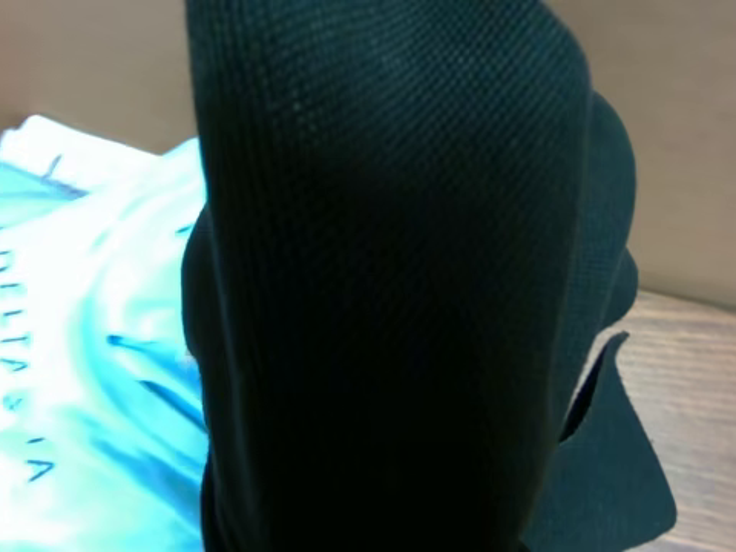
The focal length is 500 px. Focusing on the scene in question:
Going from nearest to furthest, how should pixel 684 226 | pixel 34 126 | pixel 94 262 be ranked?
pixel 94 262
pixel 684 226
pixel 34 126

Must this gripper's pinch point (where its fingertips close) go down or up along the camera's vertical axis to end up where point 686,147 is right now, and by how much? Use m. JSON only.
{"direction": "up", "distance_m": 0.094}

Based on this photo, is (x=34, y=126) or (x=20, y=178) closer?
(x=20, y=178)

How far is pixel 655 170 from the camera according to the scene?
0.829 feet

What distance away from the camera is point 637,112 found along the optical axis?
219 millimetres

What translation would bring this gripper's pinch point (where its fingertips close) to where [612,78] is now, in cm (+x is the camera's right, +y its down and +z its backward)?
(10.1, -11.6, -10.9)

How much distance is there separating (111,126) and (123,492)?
257 mm

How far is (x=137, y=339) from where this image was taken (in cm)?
24.9

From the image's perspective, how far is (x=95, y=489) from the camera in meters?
0.237

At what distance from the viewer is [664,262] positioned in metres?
0.335

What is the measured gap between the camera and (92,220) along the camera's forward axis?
280 mm

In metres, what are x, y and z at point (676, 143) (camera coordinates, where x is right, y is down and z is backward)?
(0.144, -0.062, -0.229)

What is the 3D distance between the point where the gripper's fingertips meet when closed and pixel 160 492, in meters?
0.184

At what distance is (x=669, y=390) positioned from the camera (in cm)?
34.9

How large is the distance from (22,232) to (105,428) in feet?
0.409

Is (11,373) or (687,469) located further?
(687,469)

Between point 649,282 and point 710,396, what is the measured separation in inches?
3.50

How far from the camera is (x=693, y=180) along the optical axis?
25.0cm

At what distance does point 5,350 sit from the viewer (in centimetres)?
25.5

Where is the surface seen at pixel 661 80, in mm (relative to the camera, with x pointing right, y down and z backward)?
(119, -79, -199)

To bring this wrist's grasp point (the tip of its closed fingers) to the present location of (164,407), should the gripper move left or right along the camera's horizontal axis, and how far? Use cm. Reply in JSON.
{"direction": "left", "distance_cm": 9.9}

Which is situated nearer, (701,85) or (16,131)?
(701,85)

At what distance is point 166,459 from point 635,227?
0.295 m

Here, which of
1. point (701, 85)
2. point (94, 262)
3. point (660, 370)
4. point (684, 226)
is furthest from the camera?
point (660, 370)

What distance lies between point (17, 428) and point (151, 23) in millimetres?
210

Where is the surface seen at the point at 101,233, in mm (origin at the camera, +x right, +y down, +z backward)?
(-147, -23, -274)

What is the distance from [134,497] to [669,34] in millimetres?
299
